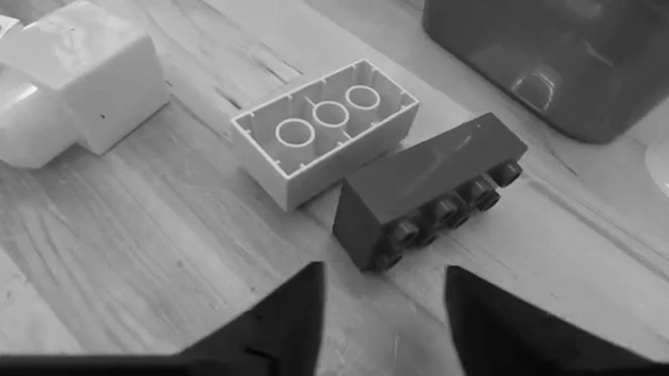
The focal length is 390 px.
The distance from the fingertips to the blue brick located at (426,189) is 2.9 centimetres.
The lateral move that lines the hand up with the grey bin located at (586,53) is 8.5 centimetres right.
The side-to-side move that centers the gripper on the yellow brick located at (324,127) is 2.0 centimetres left.
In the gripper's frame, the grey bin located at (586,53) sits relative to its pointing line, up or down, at 6.3 centimetres up.
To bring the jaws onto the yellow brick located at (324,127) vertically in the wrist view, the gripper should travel 3.7 centimetres up.
